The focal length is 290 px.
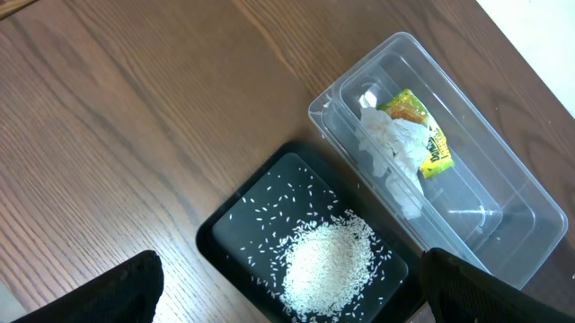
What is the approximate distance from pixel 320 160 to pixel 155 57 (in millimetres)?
273

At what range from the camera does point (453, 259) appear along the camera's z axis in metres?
0.082

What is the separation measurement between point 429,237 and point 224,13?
0.448 m

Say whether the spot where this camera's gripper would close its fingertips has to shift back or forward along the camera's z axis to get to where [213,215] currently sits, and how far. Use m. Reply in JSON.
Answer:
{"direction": "forward", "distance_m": 0.295}

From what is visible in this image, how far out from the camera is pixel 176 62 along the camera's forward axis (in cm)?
41.0

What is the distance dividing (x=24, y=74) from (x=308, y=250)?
1.458 feet

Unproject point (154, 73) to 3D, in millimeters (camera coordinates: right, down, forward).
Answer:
(-187, -124, 404)

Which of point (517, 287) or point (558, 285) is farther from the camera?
point (558, 285)

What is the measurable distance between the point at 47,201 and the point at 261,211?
0.271 meters

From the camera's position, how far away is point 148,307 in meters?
0.087

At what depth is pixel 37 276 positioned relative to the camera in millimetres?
352

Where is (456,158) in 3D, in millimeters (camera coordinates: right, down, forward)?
(261, -6, 451)

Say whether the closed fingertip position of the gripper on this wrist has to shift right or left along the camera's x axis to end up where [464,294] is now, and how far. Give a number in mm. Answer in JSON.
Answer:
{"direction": "right", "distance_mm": 46}

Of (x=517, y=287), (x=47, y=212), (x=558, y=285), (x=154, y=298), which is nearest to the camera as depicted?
(x=154, y=298)

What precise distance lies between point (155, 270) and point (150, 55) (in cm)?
39.4

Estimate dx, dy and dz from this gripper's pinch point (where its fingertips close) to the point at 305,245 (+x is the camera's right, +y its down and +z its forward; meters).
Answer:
(0.024, 0.081, 0.307)

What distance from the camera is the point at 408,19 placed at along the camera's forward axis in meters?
0.477

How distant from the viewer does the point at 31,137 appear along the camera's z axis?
37.1 centimetres

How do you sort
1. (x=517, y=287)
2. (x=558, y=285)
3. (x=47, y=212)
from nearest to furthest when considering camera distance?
(x=517, y=287), (x=47, y=212), (x=558, y=285)

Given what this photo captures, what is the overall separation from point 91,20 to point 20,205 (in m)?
0.261

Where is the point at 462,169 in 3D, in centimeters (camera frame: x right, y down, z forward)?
(26.9, 1.1, 45.0)

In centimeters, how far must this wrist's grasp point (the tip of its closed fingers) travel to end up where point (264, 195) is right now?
30.8

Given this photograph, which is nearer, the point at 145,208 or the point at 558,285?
the point at 145,208

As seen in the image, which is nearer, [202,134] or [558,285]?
[202,134]

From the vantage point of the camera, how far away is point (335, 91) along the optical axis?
0.367 meters

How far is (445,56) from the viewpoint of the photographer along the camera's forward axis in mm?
478

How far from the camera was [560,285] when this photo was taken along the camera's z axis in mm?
453
